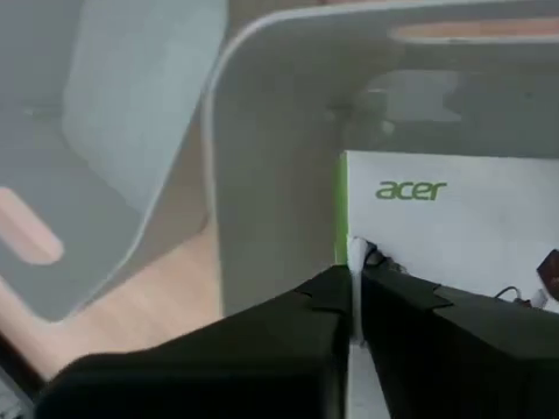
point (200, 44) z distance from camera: 8.0 inches
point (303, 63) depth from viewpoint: 5.0 inches
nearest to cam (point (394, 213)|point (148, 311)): point (394, 213)
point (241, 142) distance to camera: 5.0 inches
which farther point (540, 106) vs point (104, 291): point (104, 291)
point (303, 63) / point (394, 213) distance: 2.3 inches
